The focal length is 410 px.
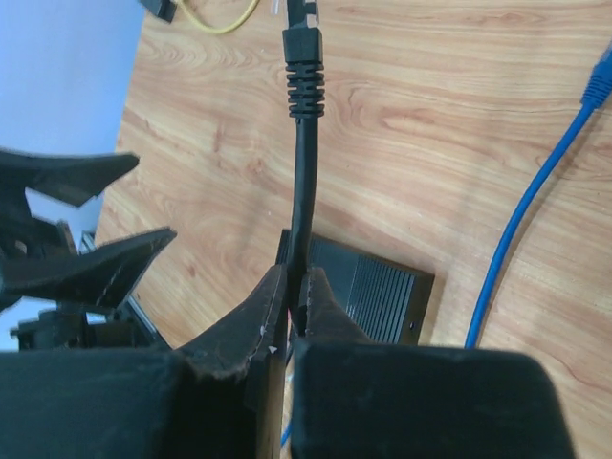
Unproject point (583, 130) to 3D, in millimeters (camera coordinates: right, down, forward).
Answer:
(163, -58, 238)

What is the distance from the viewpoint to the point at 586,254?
233mm

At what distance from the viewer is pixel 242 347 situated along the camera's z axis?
7.6cm

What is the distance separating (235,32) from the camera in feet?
1.62

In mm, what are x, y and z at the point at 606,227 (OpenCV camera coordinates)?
(168, -1, 227)

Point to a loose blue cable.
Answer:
(528, 201)

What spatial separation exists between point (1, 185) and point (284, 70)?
275 millimetres

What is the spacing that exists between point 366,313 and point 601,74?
20.6 cm

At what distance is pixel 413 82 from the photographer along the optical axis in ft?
1.05

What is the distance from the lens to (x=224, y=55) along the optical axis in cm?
50.8

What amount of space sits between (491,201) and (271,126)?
247mm

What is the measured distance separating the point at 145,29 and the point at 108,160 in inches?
17.00

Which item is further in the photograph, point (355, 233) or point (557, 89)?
point (355, 233)

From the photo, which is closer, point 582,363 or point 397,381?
point 397,381

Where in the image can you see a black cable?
(304, 191)

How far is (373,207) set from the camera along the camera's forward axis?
13.29 inches

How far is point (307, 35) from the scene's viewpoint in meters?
0.11

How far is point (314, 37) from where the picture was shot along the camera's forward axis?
0.11 meters

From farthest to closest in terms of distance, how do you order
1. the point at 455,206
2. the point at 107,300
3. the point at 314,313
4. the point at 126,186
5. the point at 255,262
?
the point at 126,186 > the point at 255,262 > the point at 107,300 > the point at 455,206 > the point at 314,313
